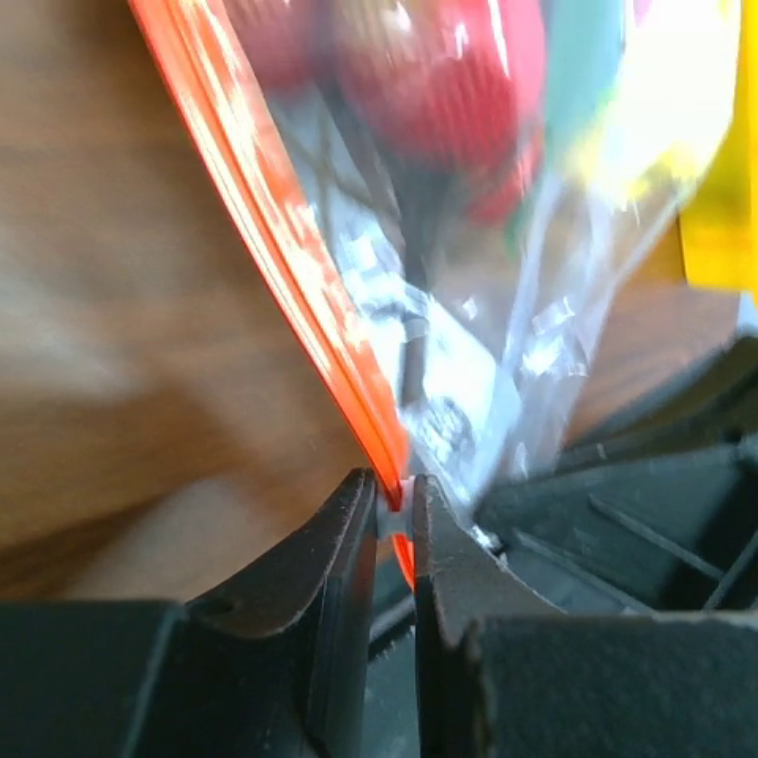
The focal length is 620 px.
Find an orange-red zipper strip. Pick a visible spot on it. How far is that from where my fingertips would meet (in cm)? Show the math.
Where the fingertips would meet: pixel (394, 486), depth ≈ 14.8 cm
Orange-red zipper strip: pixel (285, 255), depth ≈ 12.0 cm
Ahead = object depth - fingertip depth = 12.0 - 14.8 = -2.8 cm
Right of the fingertips ≈ -2.0 cm
Down from the fingertips ≈ -5.0 cm
Distance = √(ahead² + right² + down²) = √((-2.8)² + (-2.0)² + (-5.0)²) = 6.1 cm
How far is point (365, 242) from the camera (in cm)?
17.3
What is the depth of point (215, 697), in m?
0.045
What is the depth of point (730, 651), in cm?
3.2
